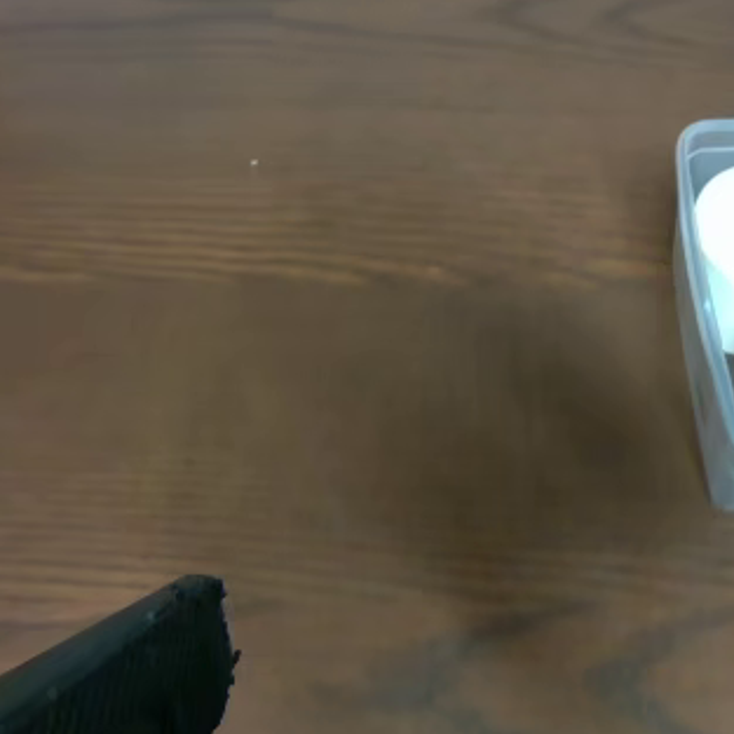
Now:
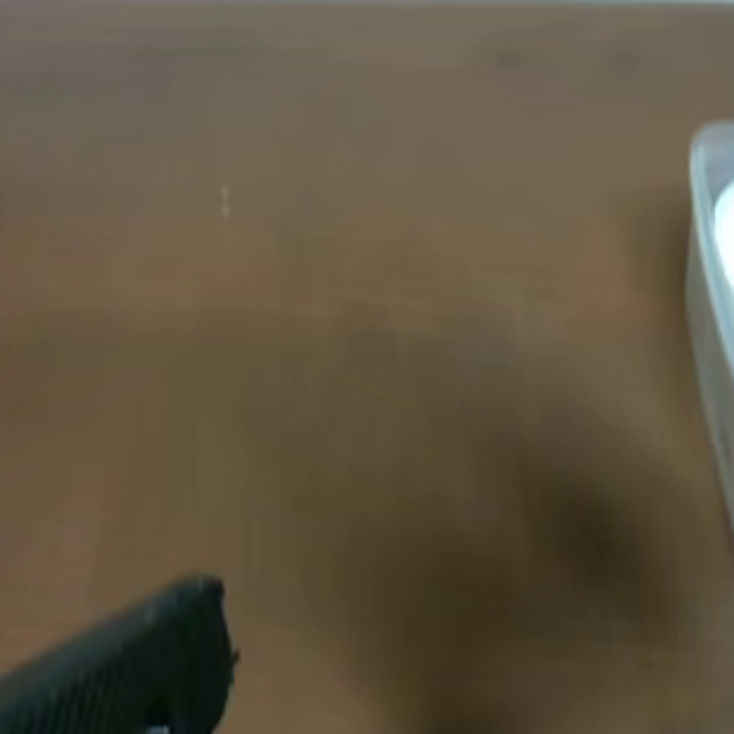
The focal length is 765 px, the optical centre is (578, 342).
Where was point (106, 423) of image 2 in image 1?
[165, 369]
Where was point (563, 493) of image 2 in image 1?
[562, 436]
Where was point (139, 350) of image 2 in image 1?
[187, 303]
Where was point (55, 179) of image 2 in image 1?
[93, 134]
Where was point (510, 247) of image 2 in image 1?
[516, 207]
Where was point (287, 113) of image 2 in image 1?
[305, 68]
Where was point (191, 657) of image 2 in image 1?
on the gripper
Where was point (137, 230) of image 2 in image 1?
[174, 187]
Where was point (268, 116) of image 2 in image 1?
[287, 70]
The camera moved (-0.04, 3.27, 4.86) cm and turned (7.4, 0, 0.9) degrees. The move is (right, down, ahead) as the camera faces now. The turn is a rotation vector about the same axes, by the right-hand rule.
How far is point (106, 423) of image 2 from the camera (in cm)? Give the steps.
In image 1: (165, 369)
Lens distortion: small
With the camera's turn undone = (165, 369) rotated by (-7.4, 0, -0.9) degrees = (161, 476)
Parallax in x = 161 - 106 = 55 px
Pixels from centre = 161 - 578 = -417 px
Depth = (focal length * move right - pixels from centre * move ahead) / parallax = (765 * (-0.04) - (-417) * 4.86) / 55 = (-30.6 - (-2026.62)) / 55 = 1996.02 / 55 = 36.3 cm
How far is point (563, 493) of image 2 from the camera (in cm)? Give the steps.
In image 1: (562, 436)
Lens distortion: small
With the camera's turn undone = (562, 436) rotated by (-7.4, 0, -0.9) degrees = (564, 539)
Parallax in y = 539 - 493 = 46 px
Pixels from centre = 539 - 342 = 197 px
Depth = (focal length * move down - pixels from centre * move ahead) / parallax = (765 * 3.27 - 197 * 4.86) / 46 = (2501.55 - 957.42) / 46 = 1544.13 / 46 = 33.6 cm
